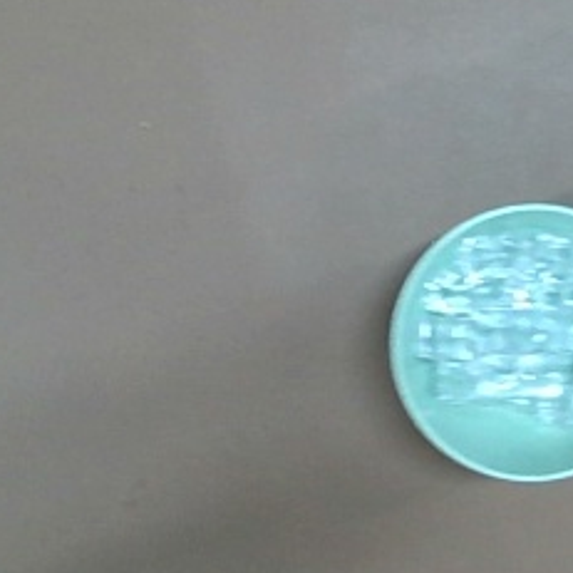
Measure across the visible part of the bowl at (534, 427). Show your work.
Real size ≈ 13.6 cm
Edge pixels: (533, 204), (533, 479)
Size in pixels = 479 - 204 = 275 px
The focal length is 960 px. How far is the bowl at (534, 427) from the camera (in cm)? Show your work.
Distance = focal length * real size / size in pixels = 960 * 13.6 / 275 = 47.5 cm
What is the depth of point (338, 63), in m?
0.50
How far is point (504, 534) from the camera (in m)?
0.52
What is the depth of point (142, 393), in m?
0.51
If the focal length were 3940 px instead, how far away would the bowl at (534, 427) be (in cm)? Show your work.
Distance = focal length * real size / size in pixels = 3940 * 13.6 / 275 = 194.9 cm
